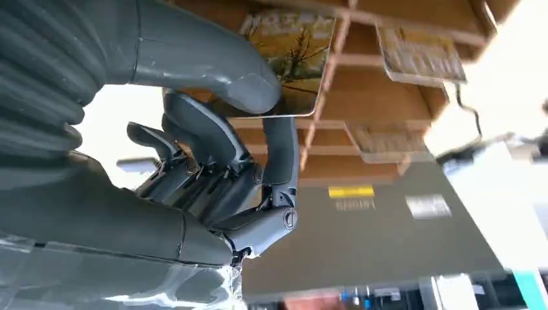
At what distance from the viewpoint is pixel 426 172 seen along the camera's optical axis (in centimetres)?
48.3

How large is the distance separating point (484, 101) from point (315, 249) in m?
0.34

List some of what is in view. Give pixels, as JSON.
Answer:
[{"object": "card", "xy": [294, 61]}]

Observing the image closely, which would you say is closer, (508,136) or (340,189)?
(340,189)

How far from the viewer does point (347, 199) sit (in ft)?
1.43

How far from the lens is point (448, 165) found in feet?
2.04

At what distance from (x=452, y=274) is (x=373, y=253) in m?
0.10

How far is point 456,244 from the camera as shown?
395 mm

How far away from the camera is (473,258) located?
1.255 ft

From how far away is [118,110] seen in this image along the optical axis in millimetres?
352

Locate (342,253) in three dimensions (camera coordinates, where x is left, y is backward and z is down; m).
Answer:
(-0.091, -0.376, 0.130)

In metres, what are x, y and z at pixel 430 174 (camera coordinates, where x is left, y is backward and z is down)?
(-0.268, -0.480, 0.030)

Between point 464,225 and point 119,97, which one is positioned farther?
point 464,225

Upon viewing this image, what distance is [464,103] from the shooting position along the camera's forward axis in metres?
0.42

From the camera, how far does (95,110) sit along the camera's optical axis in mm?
348

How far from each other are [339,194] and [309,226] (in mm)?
77

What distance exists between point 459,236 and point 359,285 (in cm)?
17.9

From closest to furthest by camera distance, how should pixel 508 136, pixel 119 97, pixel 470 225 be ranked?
pixel 119 97 → pixel 470 225 → pixel 508 136
